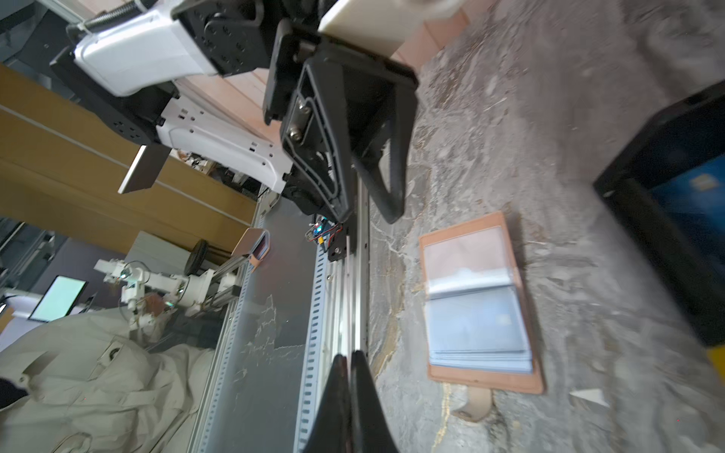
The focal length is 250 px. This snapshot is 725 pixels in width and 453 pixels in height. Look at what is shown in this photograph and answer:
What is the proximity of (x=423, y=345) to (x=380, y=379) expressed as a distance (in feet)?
0.24

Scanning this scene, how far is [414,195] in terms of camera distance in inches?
15.89

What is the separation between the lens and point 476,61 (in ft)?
1.38

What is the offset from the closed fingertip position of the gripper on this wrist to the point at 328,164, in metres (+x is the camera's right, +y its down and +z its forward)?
(-0.011, -0.088, 0.078)

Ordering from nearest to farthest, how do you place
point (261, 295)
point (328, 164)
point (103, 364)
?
1. point (328, 164)
2. point (261, 295)
3. point (103, 364)

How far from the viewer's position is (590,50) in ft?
0.95

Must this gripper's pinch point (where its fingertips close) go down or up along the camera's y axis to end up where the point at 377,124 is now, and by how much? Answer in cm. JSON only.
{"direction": "up", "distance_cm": 11.4}

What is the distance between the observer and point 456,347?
258 mm

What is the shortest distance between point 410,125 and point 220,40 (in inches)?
6.75

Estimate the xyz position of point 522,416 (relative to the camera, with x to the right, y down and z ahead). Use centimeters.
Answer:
(14.8, 15.2, 21.1)

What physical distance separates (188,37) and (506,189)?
352 mm

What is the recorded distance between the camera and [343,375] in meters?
0.08

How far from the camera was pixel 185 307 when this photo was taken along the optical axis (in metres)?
1.00

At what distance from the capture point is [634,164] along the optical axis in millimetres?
184

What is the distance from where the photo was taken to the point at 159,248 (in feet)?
7.15

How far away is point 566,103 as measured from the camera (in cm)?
28.6

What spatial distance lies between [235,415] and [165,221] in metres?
2.09

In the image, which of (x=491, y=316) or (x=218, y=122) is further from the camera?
(x=218, y=122)

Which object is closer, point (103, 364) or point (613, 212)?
point (613, 212)

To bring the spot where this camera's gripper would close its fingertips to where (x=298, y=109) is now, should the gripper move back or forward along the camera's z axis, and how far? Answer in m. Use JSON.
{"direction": "forward", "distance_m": 0.062}

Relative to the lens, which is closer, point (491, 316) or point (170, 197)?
point (491, 316)

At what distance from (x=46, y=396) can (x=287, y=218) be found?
2.617 feet

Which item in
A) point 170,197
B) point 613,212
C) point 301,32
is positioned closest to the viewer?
point 301,32

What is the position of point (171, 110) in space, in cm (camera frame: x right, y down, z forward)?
(-24.8, -15.1, 36.1)

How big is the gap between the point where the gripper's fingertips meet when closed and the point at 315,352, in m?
0.37

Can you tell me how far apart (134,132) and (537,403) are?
1.730 ft

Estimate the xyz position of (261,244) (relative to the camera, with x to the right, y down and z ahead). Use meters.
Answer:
(-0.257, 0.061, 0.771)
